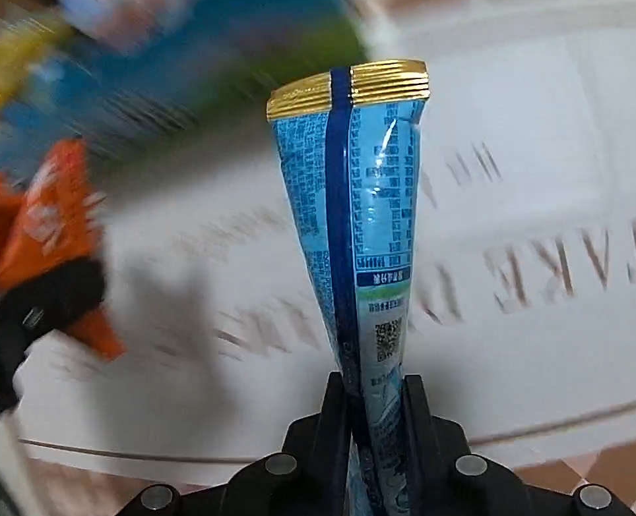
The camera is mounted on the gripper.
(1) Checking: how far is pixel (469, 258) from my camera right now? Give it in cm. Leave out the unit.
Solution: 19.9
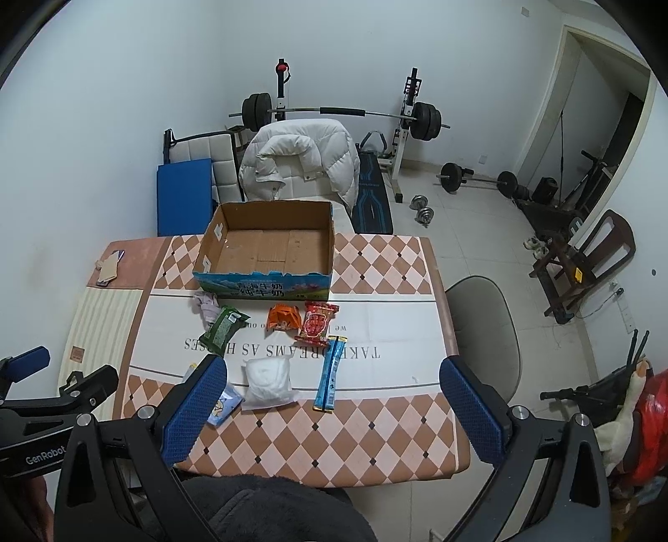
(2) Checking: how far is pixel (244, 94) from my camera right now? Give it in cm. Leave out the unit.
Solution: 156.2
